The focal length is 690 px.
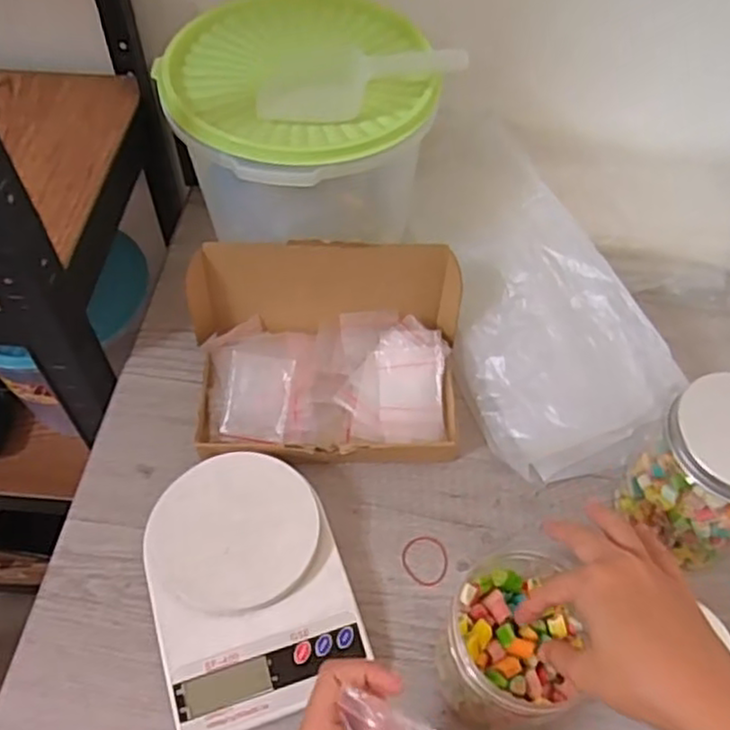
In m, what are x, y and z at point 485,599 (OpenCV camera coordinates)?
(0.075, 0.145, 0.430)

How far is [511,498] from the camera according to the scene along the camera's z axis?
545 mm

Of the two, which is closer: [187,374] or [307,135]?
[307,135]

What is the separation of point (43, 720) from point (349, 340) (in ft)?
1.163

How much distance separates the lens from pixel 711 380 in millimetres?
441

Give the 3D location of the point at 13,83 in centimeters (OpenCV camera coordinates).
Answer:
(-35.7, -28.6, 70.4)

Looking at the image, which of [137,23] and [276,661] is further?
[137,23]

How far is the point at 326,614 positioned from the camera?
0.467 meters

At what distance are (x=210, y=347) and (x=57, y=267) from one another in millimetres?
137

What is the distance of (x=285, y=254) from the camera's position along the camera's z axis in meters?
0.555

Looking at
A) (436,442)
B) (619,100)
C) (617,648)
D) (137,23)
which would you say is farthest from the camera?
(619,100)

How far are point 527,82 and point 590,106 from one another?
0.233 ft

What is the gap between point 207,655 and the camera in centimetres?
45.0

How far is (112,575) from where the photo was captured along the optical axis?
0.498m

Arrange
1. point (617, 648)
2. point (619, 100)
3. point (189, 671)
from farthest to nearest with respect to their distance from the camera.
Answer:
point (619, 100)
point (189, 671)
point (617, 648)

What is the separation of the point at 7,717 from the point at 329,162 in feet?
1.390

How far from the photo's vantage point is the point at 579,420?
550 mm

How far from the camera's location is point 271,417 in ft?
1.841

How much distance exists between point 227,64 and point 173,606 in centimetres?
40.1

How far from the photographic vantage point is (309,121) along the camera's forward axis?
50.5cm

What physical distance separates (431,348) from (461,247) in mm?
111

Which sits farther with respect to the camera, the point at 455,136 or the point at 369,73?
the point at 455,136

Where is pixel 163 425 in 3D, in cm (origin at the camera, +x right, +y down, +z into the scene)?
(-16.3, 4.9, 56.1)
